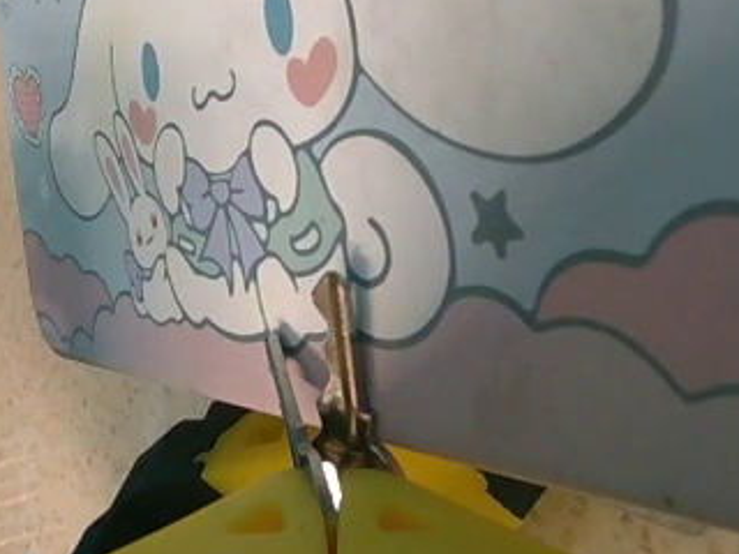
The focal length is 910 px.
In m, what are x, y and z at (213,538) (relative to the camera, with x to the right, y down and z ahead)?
(-0.013, 0.022, 0.078)

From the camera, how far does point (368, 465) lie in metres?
0.100

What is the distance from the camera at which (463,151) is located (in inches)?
3.42

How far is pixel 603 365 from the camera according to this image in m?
0.078

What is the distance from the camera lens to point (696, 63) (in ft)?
0.214

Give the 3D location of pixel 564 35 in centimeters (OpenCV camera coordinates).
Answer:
(1.6, -2.0, 7.4)

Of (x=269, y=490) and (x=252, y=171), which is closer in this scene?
(x=269, y=490)

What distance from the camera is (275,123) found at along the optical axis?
0.385 ft

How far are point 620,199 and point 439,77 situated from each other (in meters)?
0.024

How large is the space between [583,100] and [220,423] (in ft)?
0.404

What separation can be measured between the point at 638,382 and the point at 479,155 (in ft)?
0.081

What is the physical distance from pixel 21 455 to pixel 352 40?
0.450 meters

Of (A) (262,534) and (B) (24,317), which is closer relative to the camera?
(A) (262,534)

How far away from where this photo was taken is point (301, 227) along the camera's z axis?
11.6cm

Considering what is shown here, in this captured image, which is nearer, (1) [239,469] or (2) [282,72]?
(2) [282,72]

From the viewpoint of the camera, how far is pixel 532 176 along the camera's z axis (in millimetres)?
80

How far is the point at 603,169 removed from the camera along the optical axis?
2.89 inches

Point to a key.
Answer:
[336, 345]
